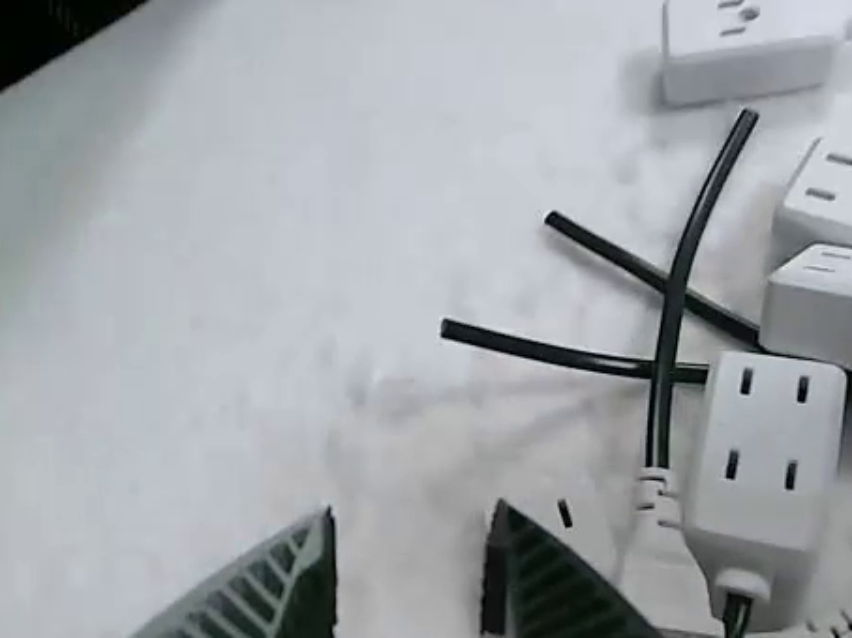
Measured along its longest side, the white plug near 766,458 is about two inches.
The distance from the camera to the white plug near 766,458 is seven inches.
